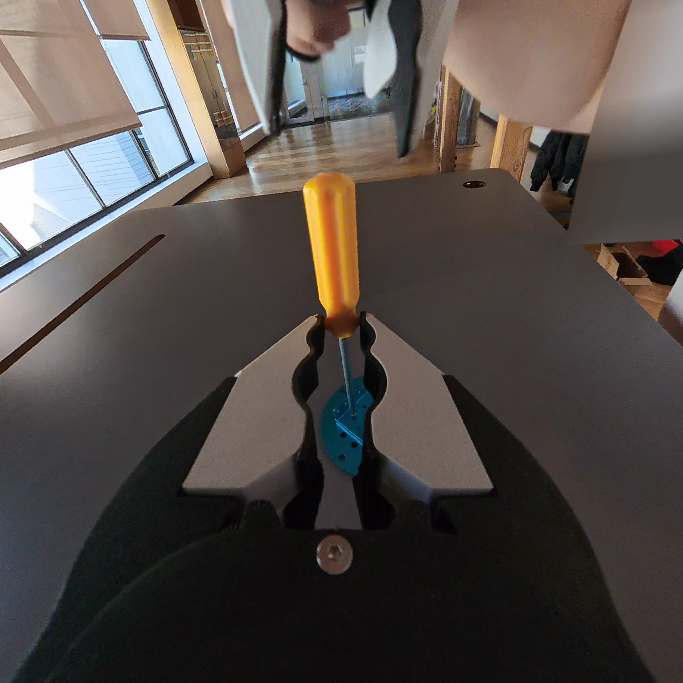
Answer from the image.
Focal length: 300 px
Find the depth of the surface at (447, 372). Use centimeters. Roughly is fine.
22
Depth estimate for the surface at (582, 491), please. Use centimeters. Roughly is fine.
15
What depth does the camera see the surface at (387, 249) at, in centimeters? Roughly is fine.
37
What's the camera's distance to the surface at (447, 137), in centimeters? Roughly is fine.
391
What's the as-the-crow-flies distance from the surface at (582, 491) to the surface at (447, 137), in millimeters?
4792
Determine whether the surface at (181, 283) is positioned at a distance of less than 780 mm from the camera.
yes
